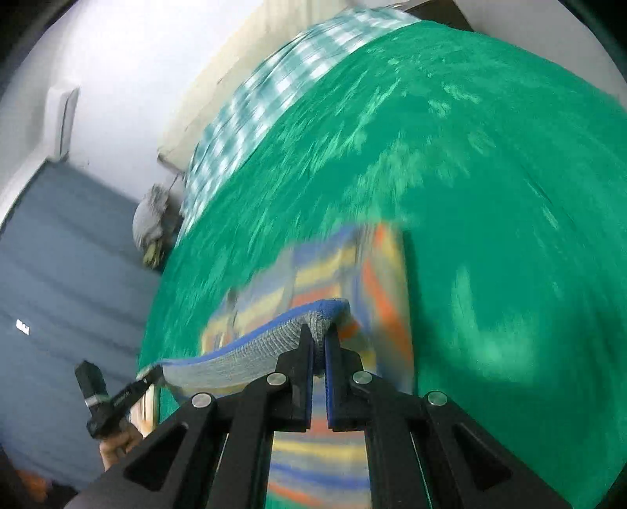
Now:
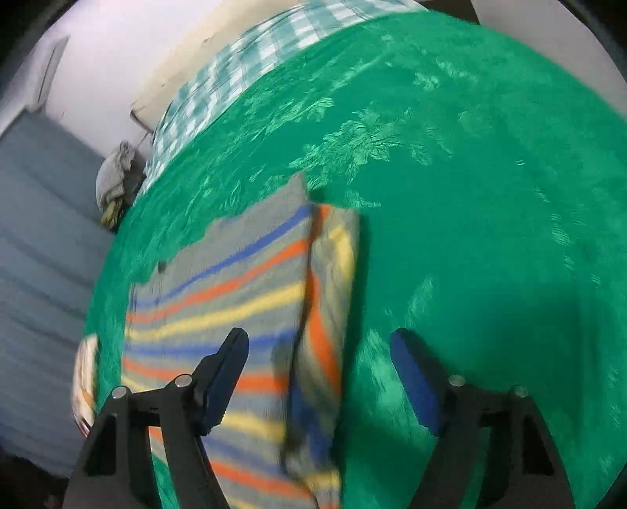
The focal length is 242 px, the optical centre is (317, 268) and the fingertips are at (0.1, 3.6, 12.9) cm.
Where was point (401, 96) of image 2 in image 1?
[421, 125]
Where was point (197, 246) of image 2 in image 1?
[269, 271]
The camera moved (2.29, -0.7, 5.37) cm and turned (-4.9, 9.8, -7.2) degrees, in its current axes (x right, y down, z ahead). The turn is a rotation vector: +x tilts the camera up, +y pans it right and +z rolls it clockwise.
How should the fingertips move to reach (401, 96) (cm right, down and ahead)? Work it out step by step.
In image 1: (421, 125)
Lens distortion: too large to triangulate
Depth ≈ 18.3 cm
Right of the camera ≈ 8.3 cm
Down from the camera ≈ -16.9 cm
Offset = (right, down, depth) − fingertips = (8.3, -16.9, 18.3) − (0.1, 3.6, 12.9) = (8.2, -20.5, 5.4) cm
Would the fingertips close on that exact spot? no
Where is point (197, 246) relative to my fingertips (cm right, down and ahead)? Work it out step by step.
In image 1: (269, 271)
Lens distortion: too large to triangulate
Depth ≈ 25.3 cm
Right of the camera ≈ -13.9 cm
Down from the camera ≈ -2.5 cm
Offset = (right, down, depth) − fingertips = (-13.9, -2.5, 25.3) − (0.1, 3.6, 12.9) = (-14.0, -6.1, 12.4) cm
Would the fingertips close on that exact spot? no
